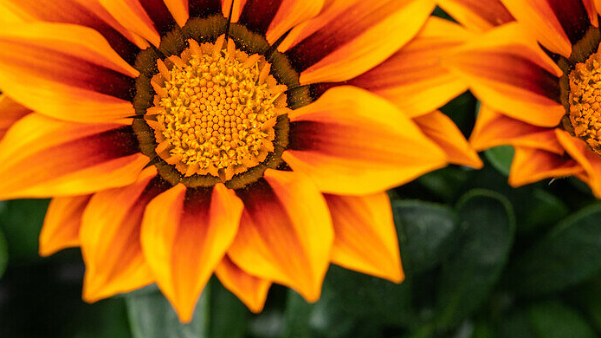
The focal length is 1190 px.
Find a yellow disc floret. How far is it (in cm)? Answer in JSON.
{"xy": [214, 110], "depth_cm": 18.2}
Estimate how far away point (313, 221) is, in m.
0.162
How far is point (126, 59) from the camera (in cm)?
18.0
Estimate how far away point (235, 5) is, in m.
0.177
